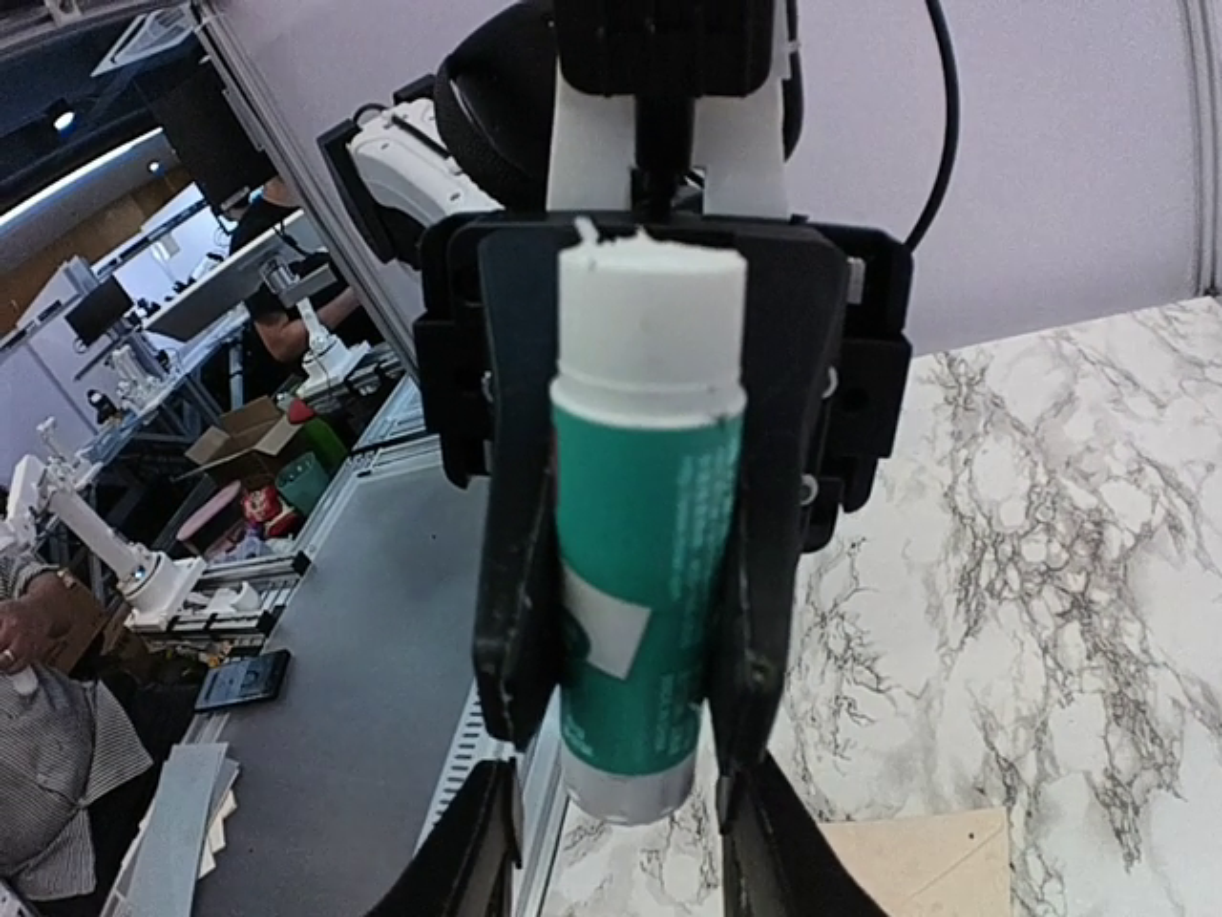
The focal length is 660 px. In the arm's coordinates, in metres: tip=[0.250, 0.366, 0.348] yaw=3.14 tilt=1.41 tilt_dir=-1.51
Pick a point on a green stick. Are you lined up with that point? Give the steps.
Green stick: at (640, 554)
Going straight down, the gripper lands: below the picture
Error right in the picture: about 0.023 m
Error up in the picture: about -0.001 m
Picture right, in the arm's axes = (cos(yaw), sin(yaw)) = (cos(3.14), sin(3.14)) = (-1.000, 0.002)
Picture up, in the arm's axes = (-sin(yaw), cos(yaw)) = (-0.002, -1.000)
Move = error right * picture right + error up * picture up = 0.023 * (-1.000, 0.002) + (-0.001) * (-0.002, -1.000) = (-0.023, 0.001) m
Goal = tip + move = (0.250, 0.366) + (-0.023, 0.001) = (0.227, 0.367) m
Distance to move = sqrt((-0.023)^2 + 0.001^2) = 0.023 m
Lined up (within 0.02 m)? 0.023 >= 0.02, so no
